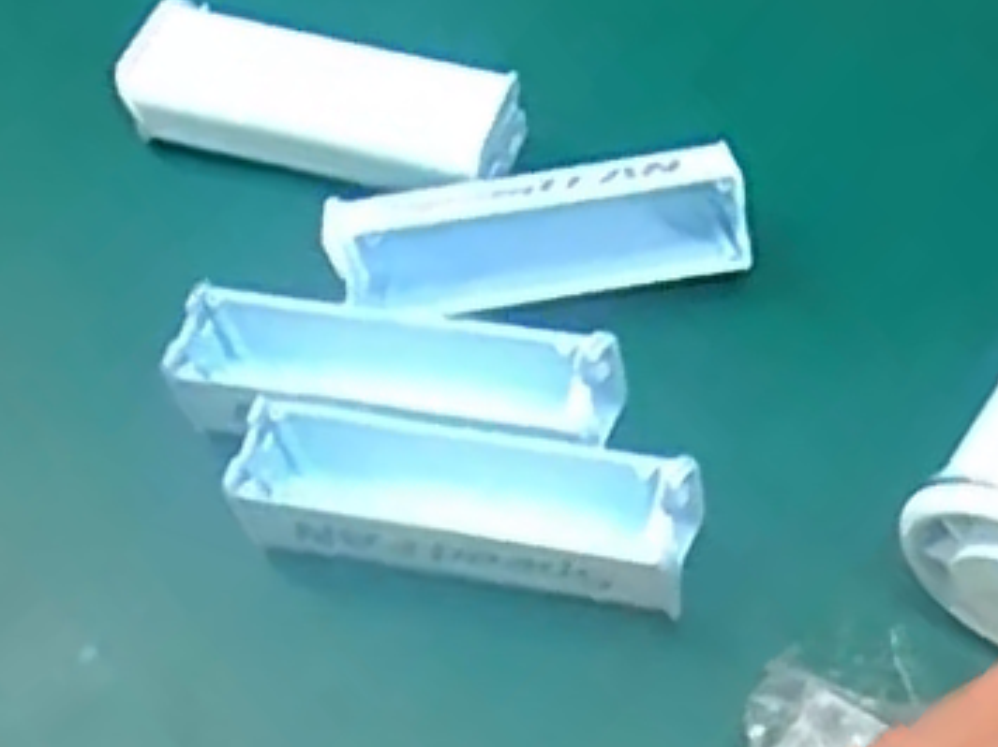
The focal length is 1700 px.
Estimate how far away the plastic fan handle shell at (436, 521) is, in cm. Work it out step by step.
Endpoints: (231, 461), (694, 539)
Physical span ≈ 10.6 cm
Span in the image = √((694 - 231)² + (539 - 461)²) = 470 px
Depth = focal length × physical span / span in the image = 1700 × 10.6 / 470 = 38.3 cm
